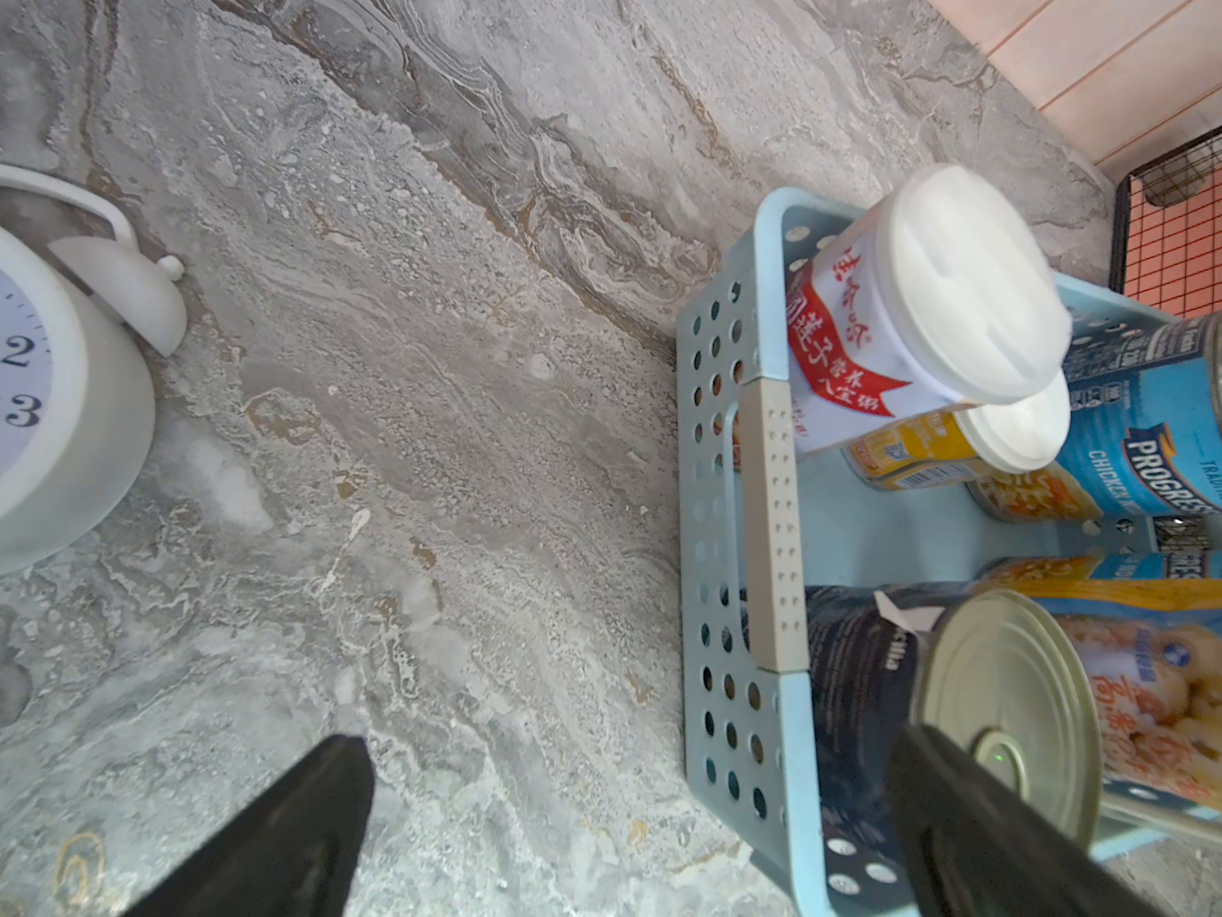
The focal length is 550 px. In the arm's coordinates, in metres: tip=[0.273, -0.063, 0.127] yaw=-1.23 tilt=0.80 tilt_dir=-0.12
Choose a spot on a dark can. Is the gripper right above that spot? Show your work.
Dark can: at (989, 665)
Going straight down, the gripper lands at: (499, 657)
Error right in the picture ≈ 0.105 m
Error up in the picture ≈ 0.004 m
Picture right, in the arm's axes = (cos(yaw), sin(yaw)) = (cos(-1.23), sin(-1.23)) = (0.334, -0.942)
Picture up, in the arm's axes = (-sin(yaw), cos(yaw)) = (0.942, 0.334)
Move = error right × picture right + error up × picture up = 0.105 × (0.334, -0.942) + 0.004 × (0.942, 0.334) = (0.039, -0.098) m
Target = tip + move = (0.273, -0.063) + (0.039, -0.098) = (0.312, -0.161) m
Distance to move = √(0.039² + (-0.098)²) = 0.105 m
Lined up (within 0.02 m)? 0.105 ≥ 0.02, so no
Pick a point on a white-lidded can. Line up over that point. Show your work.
White-lidded can: at (957, 275)
Going straight down, the gripper lands at: (499, 657)
Error right in the picture ≈ 0.091 m
Error up in the picture ≈ 0.097 m
Picture right, in the arm's axes = (cos(yaw), sin(yaw)) = (cos(-1.23), sin(-1.23)) = (0.334, -0.942)
Picture up, in the arm's axes = (-sin(yaw), cos(yaw)) = (0.942, 0.334)
Move = error right × picture right + error up × picture up = 0.091 × (0.334, -0.942) + 0.097 × (0.942, 0.334) = (0.122, -0.053) m
Target = tip + move = (0.273, -0.063) + (0.122, -0.053) = (0.395, -0.116) m
Distance to move = √(0.122² + (-0.053)²) = 0.133 m
Lined up to begin with (within 0.02 m)? 0.133 ≥ 0.02, so no
